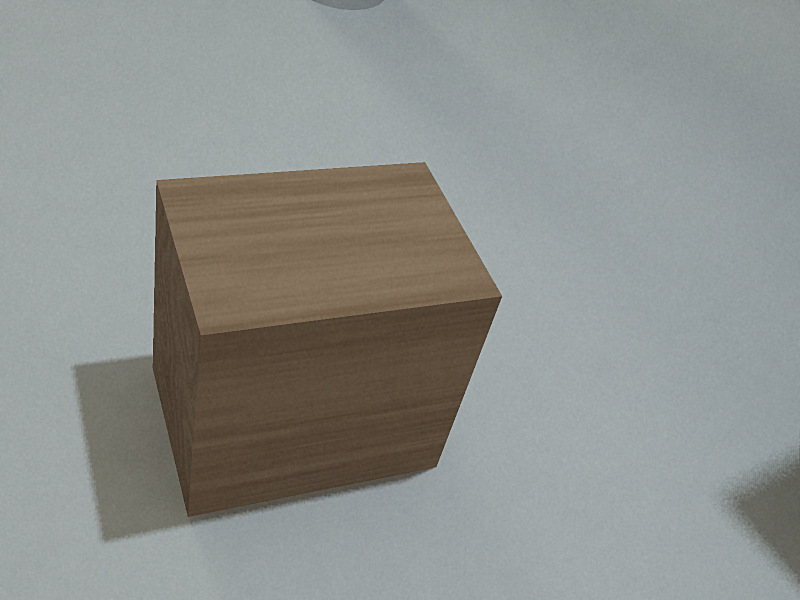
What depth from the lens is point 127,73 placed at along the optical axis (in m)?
0.345

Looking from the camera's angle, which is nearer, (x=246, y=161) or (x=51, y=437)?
(x=51, y=437)

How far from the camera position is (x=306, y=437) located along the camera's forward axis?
21.7 centimetres

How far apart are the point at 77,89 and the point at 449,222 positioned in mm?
179

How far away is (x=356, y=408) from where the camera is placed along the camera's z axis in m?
0.215

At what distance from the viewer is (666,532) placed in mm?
248

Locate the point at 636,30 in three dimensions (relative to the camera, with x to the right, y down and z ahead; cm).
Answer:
(11.3, -12.9, 45.1)

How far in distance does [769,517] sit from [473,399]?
0.284ft

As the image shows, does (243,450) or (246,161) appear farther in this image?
(246,161)

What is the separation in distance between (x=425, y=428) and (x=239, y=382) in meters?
0.057

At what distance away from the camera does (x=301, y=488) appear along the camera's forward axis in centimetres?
23.2

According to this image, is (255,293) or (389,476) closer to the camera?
(255,293)

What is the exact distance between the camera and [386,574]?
0.733 feet

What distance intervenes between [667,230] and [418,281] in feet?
0.557

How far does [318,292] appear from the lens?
0.635 feet

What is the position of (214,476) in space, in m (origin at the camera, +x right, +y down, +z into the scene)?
(-0.042, 0.040, 0.215)

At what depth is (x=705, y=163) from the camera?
379mm
